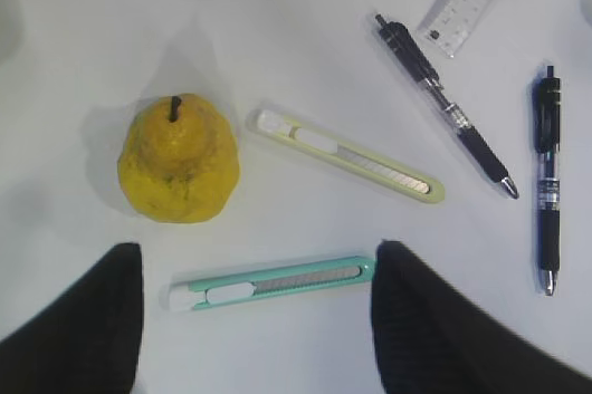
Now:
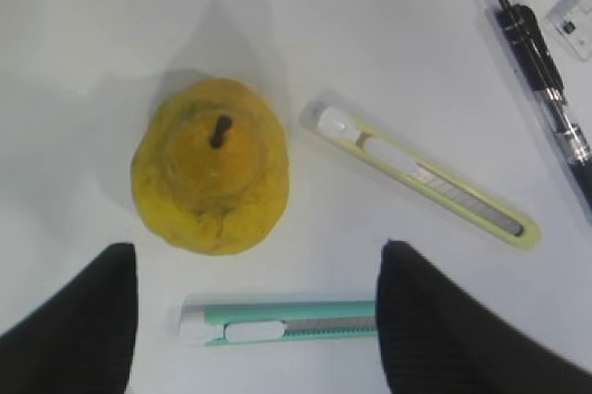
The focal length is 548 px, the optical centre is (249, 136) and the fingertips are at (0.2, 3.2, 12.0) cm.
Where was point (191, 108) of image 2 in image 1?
[155, 107]
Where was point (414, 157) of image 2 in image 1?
[336, 141]
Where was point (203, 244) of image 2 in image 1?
[176, 208]
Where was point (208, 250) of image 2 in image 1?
[181, 216]
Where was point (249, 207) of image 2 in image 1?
[206, 174]
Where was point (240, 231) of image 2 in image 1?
[202, 194]
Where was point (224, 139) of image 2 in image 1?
[178, 113]
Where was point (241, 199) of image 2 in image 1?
[199, 167]
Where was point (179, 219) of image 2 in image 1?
[155, 190]
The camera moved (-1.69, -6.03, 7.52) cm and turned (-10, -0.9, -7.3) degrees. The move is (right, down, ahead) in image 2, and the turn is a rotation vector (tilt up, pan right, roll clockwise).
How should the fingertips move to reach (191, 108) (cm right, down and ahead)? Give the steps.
Match in image 1: (155, 107)
Lens distortion: small
Without the rotation = (155, 107) rotated by (10, 0.9, 7.3) degrees = (172, -2)
Parallax in y = -2 - 108 = -110 px
Pixels from centre = -2 - 136 = -138 px
Depth = (focal length * move down - pixels from centre * move ahead) / parallax = (548 * (-6.03) - (-138) * 7.52) / (-110) = (-3304.44 - (-1037.76)) / (-110) = -2266.68 / (-110) = 20.6 cm
Right of the camera = (x - centre x) * depth / focal length = (191 - 249) * 20.6 / 548 = -2.2 cm
Down from the camera = (y - centre y) * depth / focal length = (108 - 136) * 20.6 / 548 = -1.1 cm
Offset = (right, down, depth) - fingertips = (-2.2, -1.1, 20.6) - (0.2, 3.2, 12.0) = (-2.4, -4.3, 8.6) cm
Would closing now pinch that exact spot? no
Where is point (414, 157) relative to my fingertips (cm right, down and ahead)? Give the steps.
Match in image 1: (336, 141)
Lens distortion: small
Without the rotation = (336, 141) rotated by (10, 0.9, 7.3) degrees = (351, 57)
Parallax in y = 57 - 157 = -100 px
Pixels from centre = 57 - 136 = -79 px
Depth = (focal length * move down - pixels from centre * move ahead) / parallax = (548 * (-6.03) - (-79) * 7.52) / (-100) = (-3304.44 - (-594.08)) / (-100) = -2710.36 / (-100) = 27.1 cm
Right of the camera = (x - centre x) * depth / focal length = (414 - 249) * 27.1 / 548 = 8.2 cm
Down from the camera = (y - centre y) * depth / focal length = (157 - 136) * 27.1 / 548 = 1.0 cm
Offset = (right, down, depth) - fingertips = (8.2, 1.0, 27.1) - (0.2, 3.2, 12.0) = (8.0, -2.2, 15.1) cm
Would closing now pinch that exact spot? no
